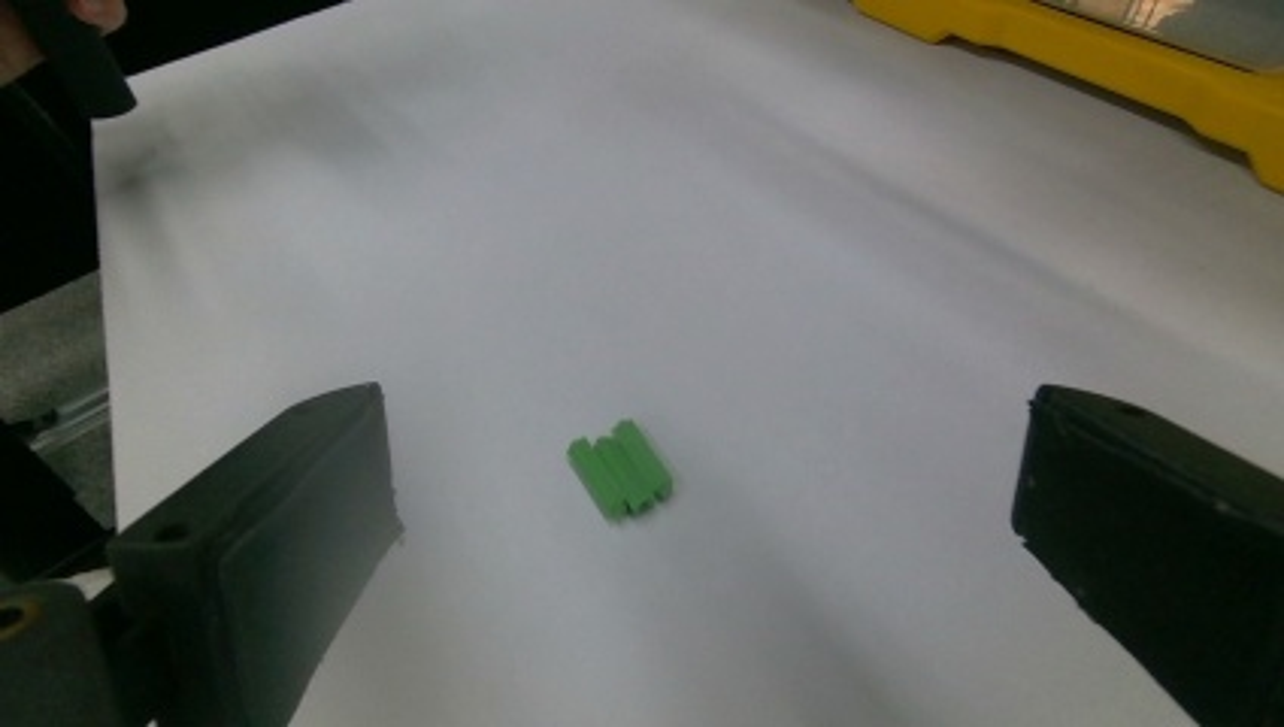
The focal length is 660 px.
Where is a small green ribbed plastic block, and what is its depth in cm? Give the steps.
Location: (622, 468)
Opposite edges: (589, 489), (653, 449)
Size in pixels = √((653 − 589)² + (489 − 449)²) = 75 px
Real size ≈ 2.1 cm
Distance from the camera = focal length × real size ÷ size in pixels = 660 × 2.1 ÷ 75 = 18.5 cm
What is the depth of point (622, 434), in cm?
19.2
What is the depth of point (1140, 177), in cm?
23.1
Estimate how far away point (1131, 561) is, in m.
0.074
